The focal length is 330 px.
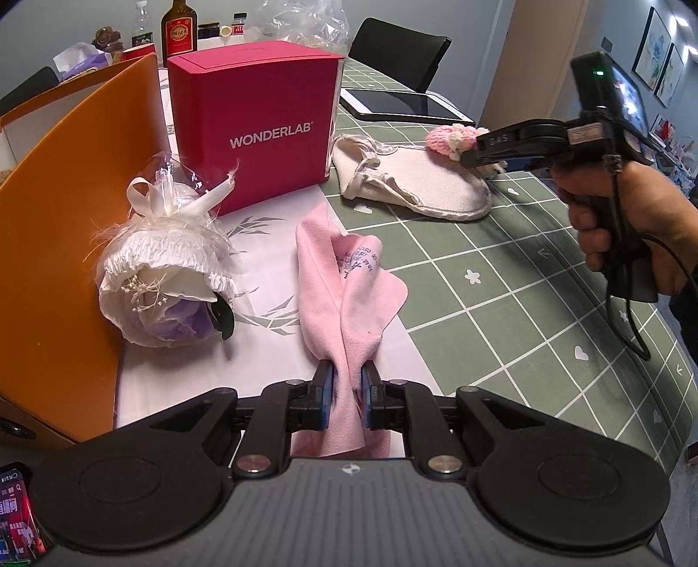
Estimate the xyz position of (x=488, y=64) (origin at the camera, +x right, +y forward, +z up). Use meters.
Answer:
(0.650, 1.162, 1.071)

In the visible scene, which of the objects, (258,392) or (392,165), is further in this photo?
(392,165)

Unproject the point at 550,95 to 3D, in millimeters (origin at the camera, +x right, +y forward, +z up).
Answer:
(1464, 1731, 1439)

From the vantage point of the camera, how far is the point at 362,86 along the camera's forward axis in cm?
52.7

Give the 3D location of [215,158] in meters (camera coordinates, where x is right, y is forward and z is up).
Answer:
(-0.095, 0.202, 0.094)

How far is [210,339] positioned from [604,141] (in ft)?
0.918

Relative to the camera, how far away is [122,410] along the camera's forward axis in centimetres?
13.5

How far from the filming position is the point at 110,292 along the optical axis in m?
0.122

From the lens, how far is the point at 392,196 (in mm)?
265

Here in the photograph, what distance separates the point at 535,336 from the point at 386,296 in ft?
0.374

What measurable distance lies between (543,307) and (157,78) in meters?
0.385

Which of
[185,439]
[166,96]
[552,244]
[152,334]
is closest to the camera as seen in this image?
[185,439]

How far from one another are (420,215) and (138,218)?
0.714 ft

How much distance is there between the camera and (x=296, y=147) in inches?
9.41

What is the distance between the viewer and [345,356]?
15.0 centimetres

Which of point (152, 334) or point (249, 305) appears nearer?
point (152, 334)

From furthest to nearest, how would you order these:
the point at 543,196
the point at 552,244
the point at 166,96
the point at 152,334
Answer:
the point at 166,96 > the point at 543,196 > the point at 552,244 > the point at 152,334

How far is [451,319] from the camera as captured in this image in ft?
0.673

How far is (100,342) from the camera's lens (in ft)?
0.421

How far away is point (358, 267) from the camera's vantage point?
191 mm

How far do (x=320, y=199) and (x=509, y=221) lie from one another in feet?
0.603

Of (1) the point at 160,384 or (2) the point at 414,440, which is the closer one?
(2) the point at 414,440

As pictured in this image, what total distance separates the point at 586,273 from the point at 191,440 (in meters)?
0.338
